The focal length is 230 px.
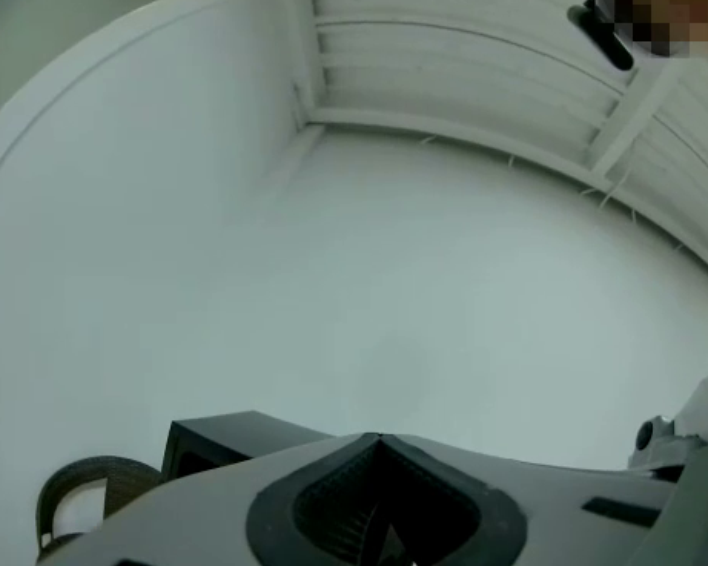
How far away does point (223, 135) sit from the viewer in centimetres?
93.7

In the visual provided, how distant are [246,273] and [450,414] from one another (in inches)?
41.76

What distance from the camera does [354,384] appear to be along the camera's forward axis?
80.9cm

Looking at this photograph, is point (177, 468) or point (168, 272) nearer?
point (177, 468)

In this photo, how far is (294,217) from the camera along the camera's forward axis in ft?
3.90

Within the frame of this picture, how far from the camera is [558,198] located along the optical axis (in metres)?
1.18

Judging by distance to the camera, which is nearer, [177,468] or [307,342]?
[177,468]

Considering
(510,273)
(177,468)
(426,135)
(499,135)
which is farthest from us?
(426,135)

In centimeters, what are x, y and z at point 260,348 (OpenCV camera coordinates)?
(-38.5, 25.9, 88.8)

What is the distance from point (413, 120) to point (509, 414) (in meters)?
1.68

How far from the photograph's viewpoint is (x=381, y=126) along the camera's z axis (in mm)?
1479

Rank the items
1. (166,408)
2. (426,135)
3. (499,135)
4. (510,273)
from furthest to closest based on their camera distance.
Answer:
(426,135)
(499,135)
(510,273)
(166,408)

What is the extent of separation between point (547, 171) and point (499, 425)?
1.72 m

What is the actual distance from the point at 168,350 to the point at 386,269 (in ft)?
3.33

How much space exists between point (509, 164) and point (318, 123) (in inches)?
52.09

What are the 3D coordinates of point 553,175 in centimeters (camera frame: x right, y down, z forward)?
(138.1, -83.2, 128.1)

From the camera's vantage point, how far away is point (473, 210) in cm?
114.8

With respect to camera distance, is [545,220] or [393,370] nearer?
[393,370]

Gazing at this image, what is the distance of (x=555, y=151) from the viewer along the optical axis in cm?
111.0

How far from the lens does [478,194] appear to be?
3.955ft

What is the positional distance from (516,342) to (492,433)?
39.1 cm

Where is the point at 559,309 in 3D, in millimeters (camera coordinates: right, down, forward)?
(971, 89, 859)

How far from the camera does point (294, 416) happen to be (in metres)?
0.76
